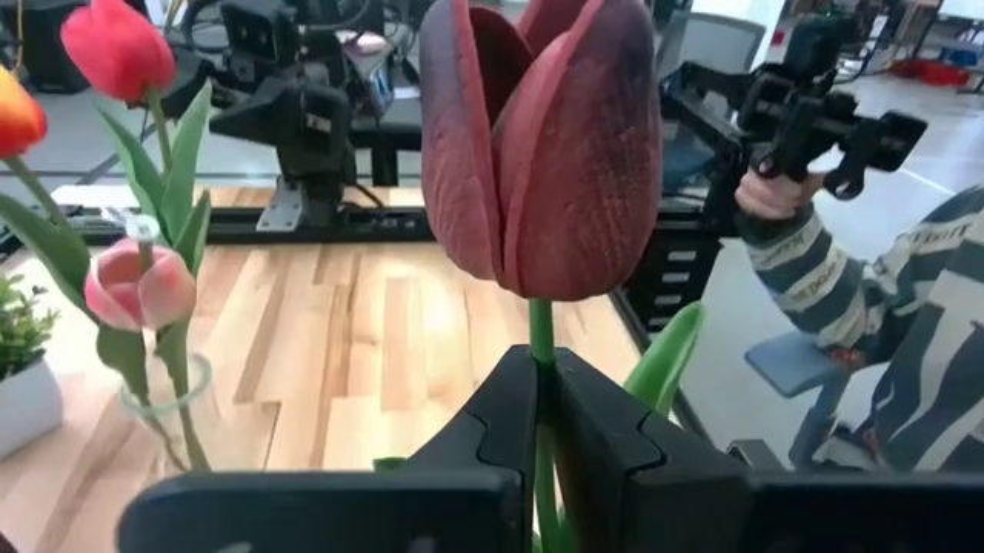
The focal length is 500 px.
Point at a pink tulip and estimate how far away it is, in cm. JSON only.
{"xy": [139, 298], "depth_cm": 19.1}
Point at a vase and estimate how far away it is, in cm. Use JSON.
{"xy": [192, 432], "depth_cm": 28.6}
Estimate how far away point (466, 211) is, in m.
0.09
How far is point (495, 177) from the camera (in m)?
0.09
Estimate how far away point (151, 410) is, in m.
0.26
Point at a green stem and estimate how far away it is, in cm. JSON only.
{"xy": [151, 92], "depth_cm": 24.8}
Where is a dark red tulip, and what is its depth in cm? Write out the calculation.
Location: (541, 178)
Edge pixels: (423, 150), (660, 150)
Size in pixels = 660 - 423 = 237 px
True size ≈ 4.1 cm
Distance from the camera = focal length * true size / size in pixels = 500 * 4.1 / 237 = 8.6 cm
